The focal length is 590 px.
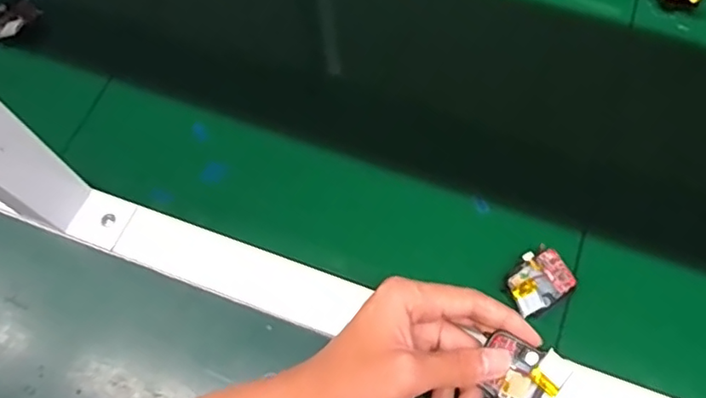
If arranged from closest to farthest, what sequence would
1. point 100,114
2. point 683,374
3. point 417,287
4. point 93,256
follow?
1. point 417,287
2. point 683,374
3. point 93,256
4. point 100,114

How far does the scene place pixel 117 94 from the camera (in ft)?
1.669

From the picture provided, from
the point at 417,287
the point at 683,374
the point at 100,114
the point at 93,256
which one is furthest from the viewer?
the point at 100,114

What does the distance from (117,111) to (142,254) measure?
0.128 m

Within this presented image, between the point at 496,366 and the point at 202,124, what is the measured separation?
294 mm

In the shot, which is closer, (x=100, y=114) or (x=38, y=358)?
(x=38, y=358)

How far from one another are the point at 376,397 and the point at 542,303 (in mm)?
145

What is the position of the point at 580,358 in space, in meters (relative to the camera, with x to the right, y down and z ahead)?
(0.156, 0.109, 0.402)

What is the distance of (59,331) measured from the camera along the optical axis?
42.6 cm

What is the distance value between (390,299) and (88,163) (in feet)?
0.929

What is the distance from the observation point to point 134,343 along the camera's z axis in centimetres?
42.1

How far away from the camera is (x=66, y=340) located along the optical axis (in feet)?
1.390

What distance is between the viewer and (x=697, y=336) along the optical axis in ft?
1.334

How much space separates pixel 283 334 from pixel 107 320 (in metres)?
0.127

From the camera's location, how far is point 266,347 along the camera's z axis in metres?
0.415

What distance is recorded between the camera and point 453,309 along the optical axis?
1.165 feet

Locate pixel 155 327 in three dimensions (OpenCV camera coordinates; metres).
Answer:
(-0.139, 0.091, 0.423)

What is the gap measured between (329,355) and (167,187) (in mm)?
204

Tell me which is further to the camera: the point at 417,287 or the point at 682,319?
the point at 682,319

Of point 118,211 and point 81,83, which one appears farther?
point 81,83

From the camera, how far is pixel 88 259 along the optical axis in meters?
0.443

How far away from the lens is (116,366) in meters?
0.414

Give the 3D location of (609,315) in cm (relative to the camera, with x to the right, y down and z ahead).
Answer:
(18.2, 8.3, 41.6)
